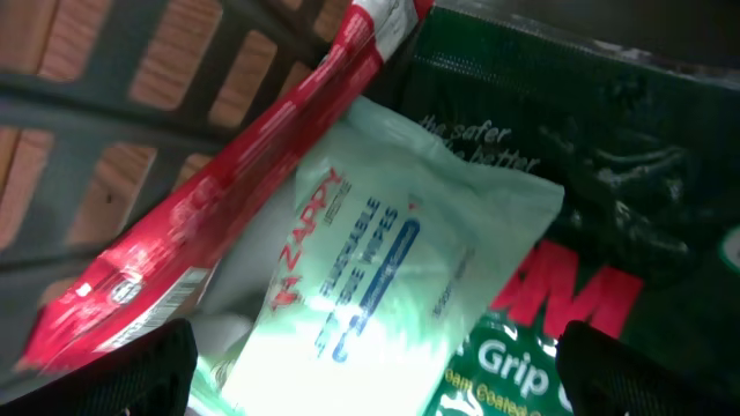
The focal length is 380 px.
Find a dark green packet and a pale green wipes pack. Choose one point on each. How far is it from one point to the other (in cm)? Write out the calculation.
Dark green packet: pixel (582, 113), depth: about 12.1 cm
Pale green wipes pack: pixel (422, 223), depth: about 11.3 cm
Offset in the image plane: about 6.4 cm
Depth offset = 12.1 - 11.3 = 0.8 cm
Total distance = sqrt(offset in the image plane^2 + depth offset^2) = sqrt(6.4^2 + 0.8^2) = 6.4 cm
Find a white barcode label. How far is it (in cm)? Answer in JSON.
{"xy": [155, 316], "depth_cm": 10.8}
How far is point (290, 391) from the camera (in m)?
0.109
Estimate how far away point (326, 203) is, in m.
0.113
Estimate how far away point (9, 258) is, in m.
0.074
